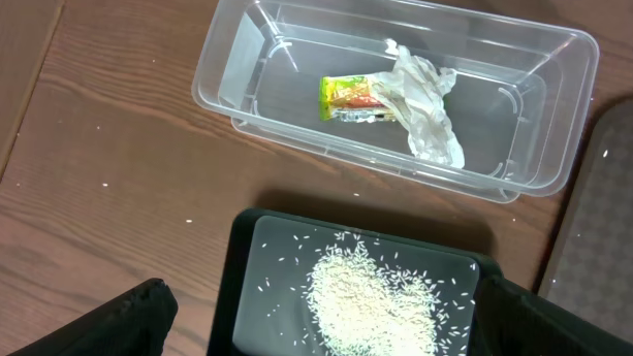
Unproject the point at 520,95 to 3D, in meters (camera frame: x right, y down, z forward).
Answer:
(0.216, -0.087, 0.349)

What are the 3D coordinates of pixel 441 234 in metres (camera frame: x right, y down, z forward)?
(0.132, 0.060, 0.354)

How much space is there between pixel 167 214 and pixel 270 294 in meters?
0.164

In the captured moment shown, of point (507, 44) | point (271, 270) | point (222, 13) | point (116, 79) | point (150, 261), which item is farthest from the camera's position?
point (116, 79)

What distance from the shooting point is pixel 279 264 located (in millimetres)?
381

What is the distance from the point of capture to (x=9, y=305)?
45.5 cm

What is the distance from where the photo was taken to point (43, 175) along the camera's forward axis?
1.529 ft

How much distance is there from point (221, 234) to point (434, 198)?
0.249 meters

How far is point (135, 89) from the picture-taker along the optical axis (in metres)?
0.450

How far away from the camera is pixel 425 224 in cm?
35.8

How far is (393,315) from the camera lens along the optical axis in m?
0.351

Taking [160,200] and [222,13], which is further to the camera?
[160,200]

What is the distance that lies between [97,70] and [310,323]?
441 mm

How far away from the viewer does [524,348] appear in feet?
0.251

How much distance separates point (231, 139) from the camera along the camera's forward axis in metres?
0.414

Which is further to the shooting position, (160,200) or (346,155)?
(160,200)

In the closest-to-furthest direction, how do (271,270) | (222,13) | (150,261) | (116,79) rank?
(222,13), (271,270), (150,261), (116,79)

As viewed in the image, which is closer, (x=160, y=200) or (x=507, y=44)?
(x=507, y=44)

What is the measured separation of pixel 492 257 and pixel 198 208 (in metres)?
0.336

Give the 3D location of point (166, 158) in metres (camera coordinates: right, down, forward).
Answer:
(-0.191, -0.025, 0.429)

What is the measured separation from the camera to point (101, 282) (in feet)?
1.412

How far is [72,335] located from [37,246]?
521mm

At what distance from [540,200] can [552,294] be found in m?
0.093
